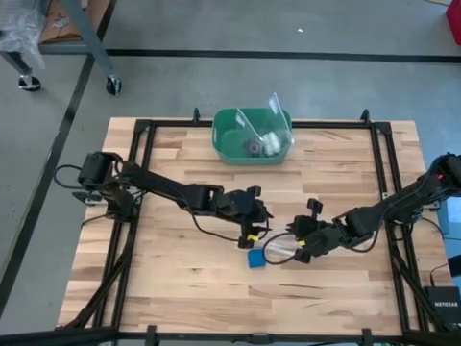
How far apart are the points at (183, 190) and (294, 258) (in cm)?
34.9
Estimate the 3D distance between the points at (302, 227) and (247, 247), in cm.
16.0
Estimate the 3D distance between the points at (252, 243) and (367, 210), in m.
0.317
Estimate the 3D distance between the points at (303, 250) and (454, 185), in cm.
39.9
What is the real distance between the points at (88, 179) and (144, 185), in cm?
11.9
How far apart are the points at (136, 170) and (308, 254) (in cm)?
50.2
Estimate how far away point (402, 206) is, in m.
0.696
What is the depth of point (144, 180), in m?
0.702
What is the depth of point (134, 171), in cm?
69.0
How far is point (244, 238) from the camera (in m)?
0.848
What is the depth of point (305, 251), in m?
0.845
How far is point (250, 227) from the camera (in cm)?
86.8
